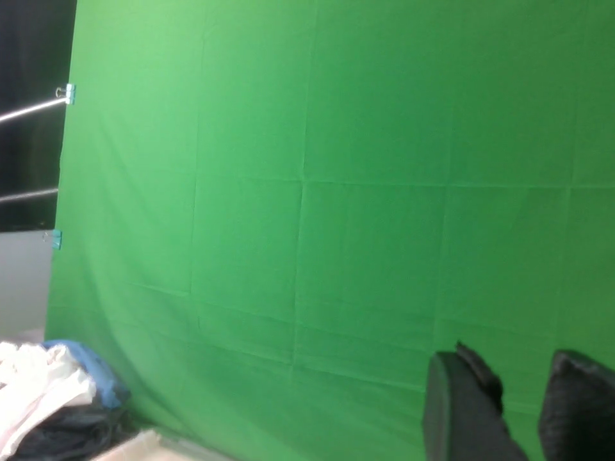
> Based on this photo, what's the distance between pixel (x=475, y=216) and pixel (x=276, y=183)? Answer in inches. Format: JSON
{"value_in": 10.7}
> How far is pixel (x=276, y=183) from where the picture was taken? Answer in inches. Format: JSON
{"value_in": 31.0}
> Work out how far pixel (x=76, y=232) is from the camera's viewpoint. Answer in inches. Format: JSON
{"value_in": 40.2}
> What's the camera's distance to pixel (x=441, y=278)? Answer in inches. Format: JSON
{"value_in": 26.1}
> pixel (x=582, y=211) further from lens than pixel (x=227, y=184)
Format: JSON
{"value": false}
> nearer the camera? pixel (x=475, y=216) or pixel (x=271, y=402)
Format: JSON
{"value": "pixel (x=475, y=216)"}
